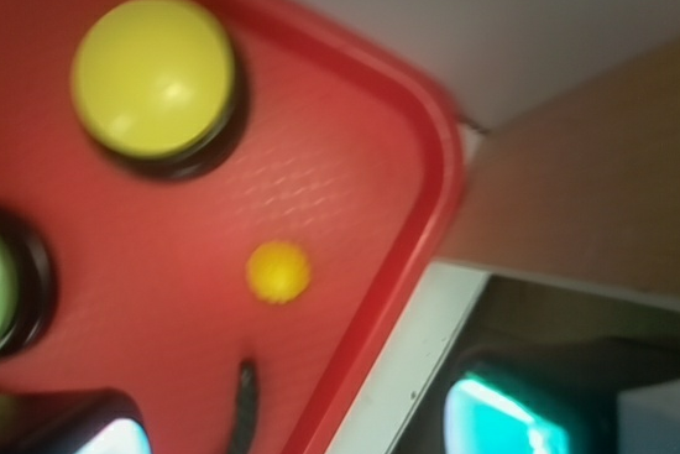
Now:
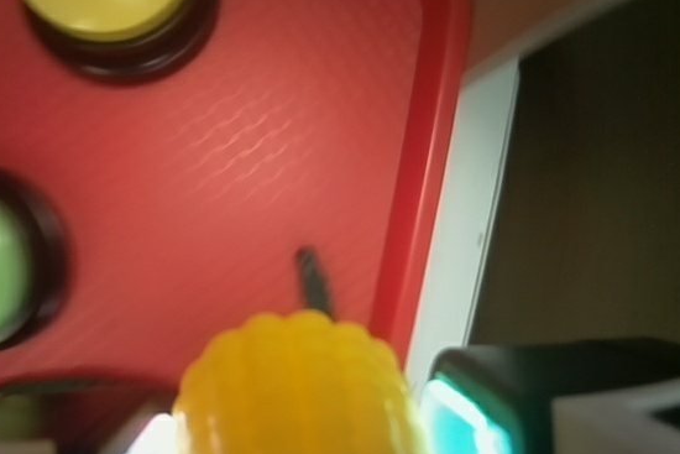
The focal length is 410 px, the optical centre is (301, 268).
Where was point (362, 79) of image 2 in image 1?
[354, 225]
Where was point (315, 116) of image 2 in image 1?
[300, 245]
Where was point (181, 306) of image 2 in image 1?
[126, 370]
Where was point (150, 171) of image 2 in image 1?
[137, 247]
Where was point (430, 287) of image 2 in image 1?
[357, 428]
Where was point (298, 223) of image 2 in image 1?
[253, 333]
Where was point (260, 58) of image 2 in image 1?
[266, 179]
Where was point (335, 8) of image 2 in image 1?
[351, 153]
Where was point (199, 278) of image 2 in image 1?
[150, 353]
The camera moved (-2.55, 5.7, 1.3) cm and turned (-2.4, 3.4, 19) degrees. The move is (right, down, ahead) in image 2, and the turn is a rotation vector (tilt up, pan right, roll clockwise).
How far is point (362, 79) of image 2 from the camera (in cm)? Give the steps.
Match in image 1: (354, 225)
Lens distortion: small
Corrected for the turn = (354, 225) rotated by (2.4, -3.4, -19) degrees = (310, 197)
Parallax in y = 197 − 79 = 118 px
Pixels from centre = 197 − 268 = -71 px
Depth = (focal length × move down − pixels from centre × move ahead) / parallax = (410 × 5.7 − (-71) × 1.3) / 118 = (2337 − (-92.3)) / 118 = 2429.3 / 118 = 20.6 cm
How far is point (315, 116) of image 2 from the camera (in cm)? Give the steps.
Match in image 1: (300, 245)
Lens distortion: small
Corrected for the turn = (300, 245) rotated by (2.4, -3.4, -19) degrees = (266, 234)
Parallax in y = 234 − 116 = 118 px
Pixels from centre = 234 − 268 = -34 px
Depth = (focal length × move down − pixels from centre × move ahead) / parallax = (410 × 5.7 − (-34) × 1.3) / 118 = (2337 − (-44.2)) / 118 = 2381.2 / 118 = 20.2 cm
